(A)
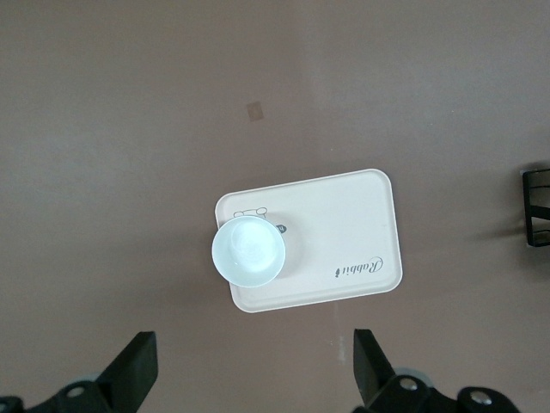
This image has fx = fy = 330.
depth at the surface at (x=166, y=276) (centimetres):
60.8
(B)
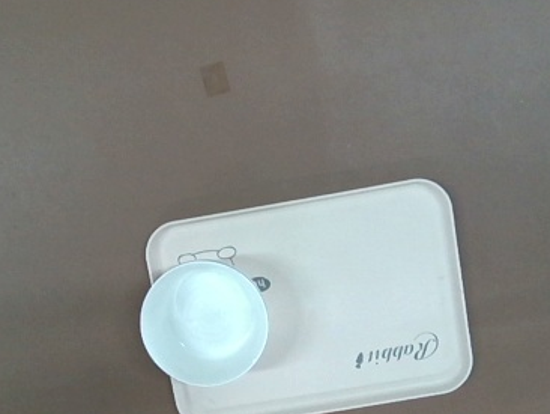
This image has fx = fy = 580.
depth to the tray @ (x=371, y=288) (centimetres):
58.5
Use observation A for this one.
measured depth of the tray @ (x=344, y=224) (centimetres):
58.2
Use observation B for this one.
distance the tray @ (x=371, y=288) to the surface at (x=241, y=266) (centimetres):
13.3
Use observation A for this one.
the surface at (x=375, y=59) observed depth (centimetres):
54.5
